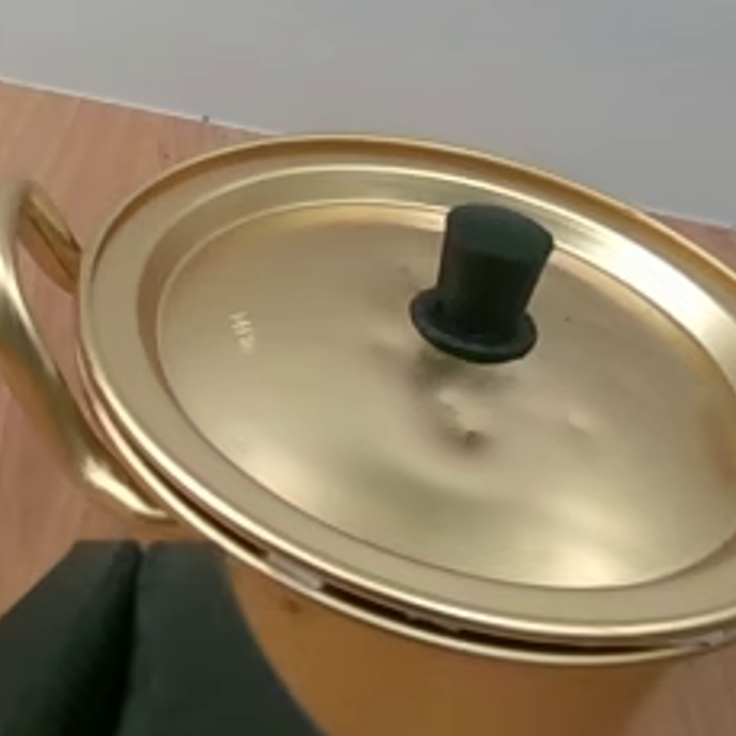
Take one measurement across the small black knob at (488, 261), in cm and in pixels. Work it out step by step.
True span: about 3.1 cm
Edges: (465, 356), (502, 210)
Apparent span = sqrt((502 - 465)^2 + (356 - 210)^2) = 151 px
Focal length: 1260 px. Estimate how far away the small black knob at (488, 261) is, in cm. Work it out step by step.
Distance from the camera = focal length * true span / apparent span = 1260 * 3.1 / 151 = 25.9 cm
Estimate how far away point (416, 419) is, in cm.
24.3
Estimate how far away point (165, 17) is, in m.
0.466
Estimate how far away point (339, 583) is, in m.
0.206
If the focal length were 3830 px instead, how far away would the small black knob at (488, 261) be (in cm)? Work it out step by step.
Distance from the camera = focal length * true span / apparent span = 3830 * 3.1 / 151 = 78.6 cm
